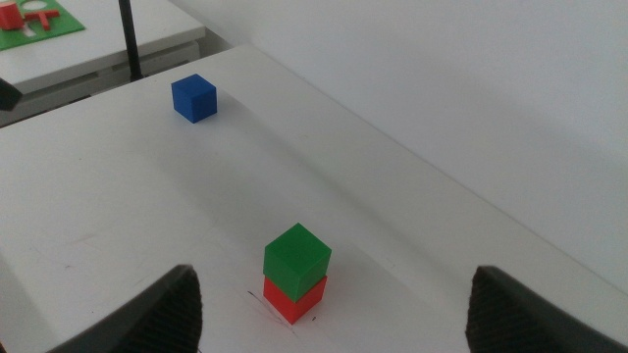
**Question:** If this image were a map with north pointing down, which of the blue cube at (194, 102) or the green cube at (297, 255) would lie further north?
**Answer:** The green cube.

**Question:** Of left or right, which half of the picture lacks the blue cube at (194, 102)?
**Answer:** Right.

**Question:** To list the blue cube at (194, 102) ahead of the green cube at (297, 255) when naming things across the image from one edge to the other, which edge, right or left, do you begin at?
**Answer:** Left.

